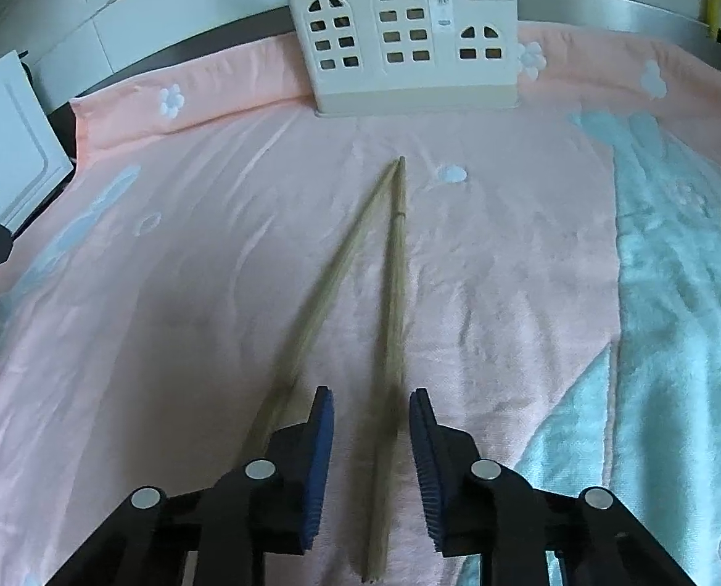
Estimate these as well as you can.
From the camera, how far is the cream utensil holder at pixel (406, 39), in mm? 262 mm
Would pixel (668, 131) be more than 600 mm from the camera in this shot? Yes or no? no
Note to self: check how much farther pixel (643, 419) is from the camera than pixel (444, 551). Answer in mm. 42 mm
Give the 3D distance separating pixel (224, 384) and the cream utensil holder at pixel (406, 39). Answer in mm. 287 mm
